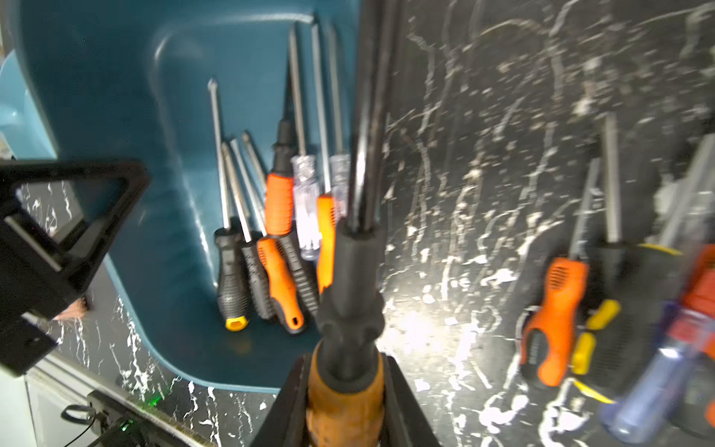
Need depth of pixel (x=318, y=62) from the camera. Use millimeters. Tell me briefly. Estimated at 174 millimetres.
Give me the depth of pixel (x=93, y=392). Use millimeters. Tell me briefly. Looks like 393 millimetres.
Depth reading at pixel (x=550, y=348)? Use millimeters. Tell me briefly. Approximately 157 millimetres.
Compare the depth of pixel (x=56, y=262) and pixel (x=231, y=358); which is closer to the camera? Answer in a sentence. The nearer one is pixel (x=56, y=262).
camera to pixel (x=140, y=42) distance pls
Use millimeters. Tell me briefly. 167 millimetres from the camera.
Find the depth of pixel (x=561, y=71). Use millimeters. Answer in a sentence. It's 155 millimetres away.
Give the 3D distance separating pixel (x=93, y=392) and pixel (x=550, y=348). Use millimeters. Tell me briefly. Around 603 millimetres.
